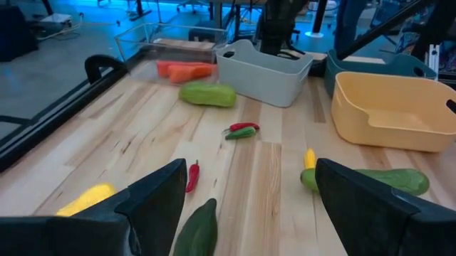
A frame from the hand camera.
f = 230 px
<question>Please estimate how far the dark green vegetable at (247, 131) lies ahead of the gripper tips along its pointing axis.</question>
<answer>Roughly 0.287 meters.</answer>
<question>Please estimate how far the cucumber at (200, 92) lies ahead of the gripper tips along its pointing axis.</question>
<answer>Roughly 0.371 meters.</answer>
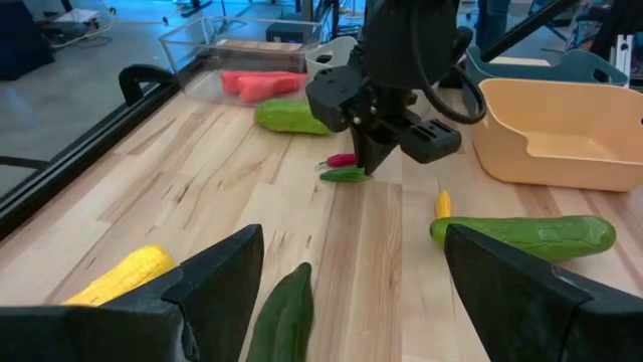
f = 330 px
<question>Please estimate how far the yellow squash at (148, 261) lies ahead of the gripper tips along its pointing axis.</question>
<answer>Roughly 0.132 meters.</answer>
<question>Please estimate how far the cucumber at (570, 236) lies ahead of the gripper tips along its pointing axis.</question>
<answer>Roughly 0.160 meters.</answer>
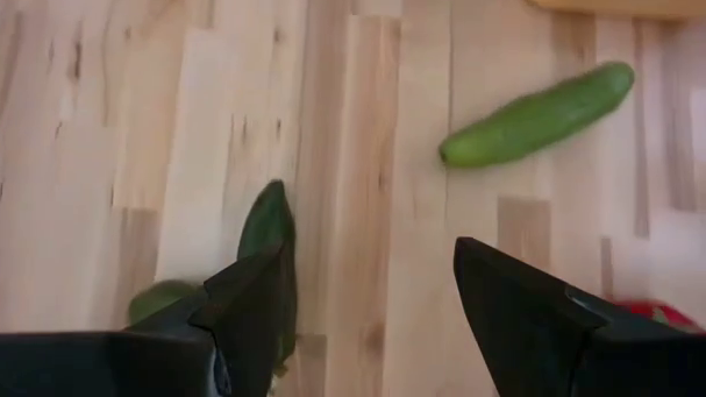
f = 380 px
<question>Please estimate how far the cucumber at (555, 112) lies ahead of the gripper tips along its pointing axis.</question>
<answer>Roughly 0.188 meters.</answer>
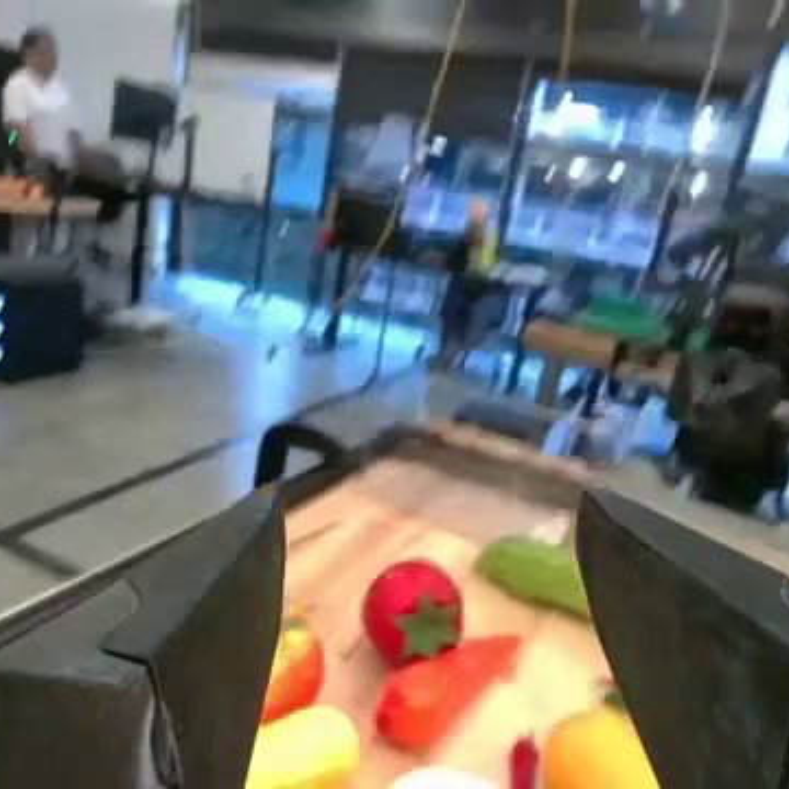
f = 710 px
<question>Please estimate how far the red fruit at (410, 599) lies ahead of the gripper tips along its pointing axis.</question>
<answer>Roughly 0.278 meters.</answer>
